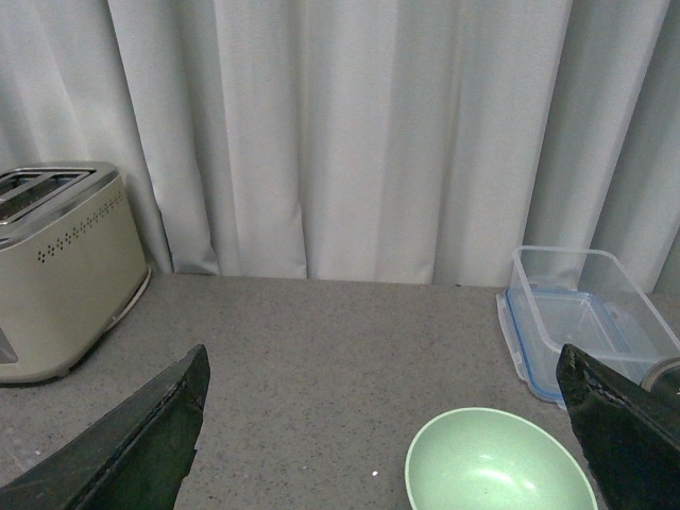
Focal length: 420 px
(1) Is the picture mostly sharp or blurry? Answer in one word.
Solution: Sharp
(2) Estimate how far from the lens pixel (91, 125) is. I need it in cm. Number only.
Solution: 55.3
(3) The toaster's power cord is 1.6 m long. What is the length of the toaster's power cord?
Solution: The toaster's power cord is 1.6 m long.
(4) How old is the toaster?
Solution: Can't tell from the photo.
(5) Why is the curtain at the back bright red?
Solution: It isn't red; it's pale grey.
